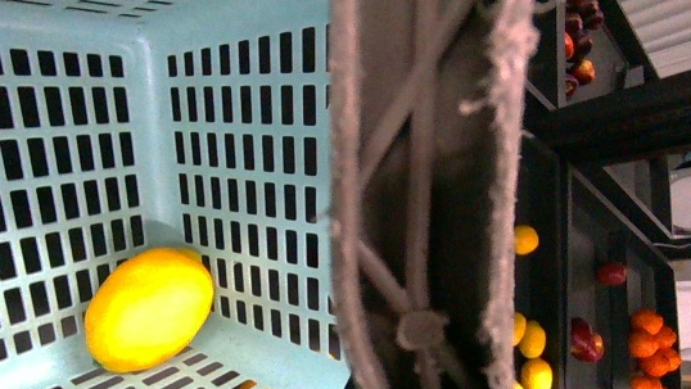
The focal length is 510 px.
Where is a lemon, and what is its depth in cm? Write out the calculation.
Position in the image: (148, 308)
Opposite edges: (98, 361), (201, 258)
Size in the image = sqrt((201 - 98)^2 + (361 - 258)^2) = 146 px
Physical size ≈ 8.3 cm
Distance from the camera = focal length * physical size / size in the image = 510 * 8.3 / 146 = 29.0 cm
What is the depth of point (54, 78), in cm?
26.6
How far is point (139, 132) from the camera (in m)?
0.309
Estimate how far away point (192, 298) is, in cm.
31.2
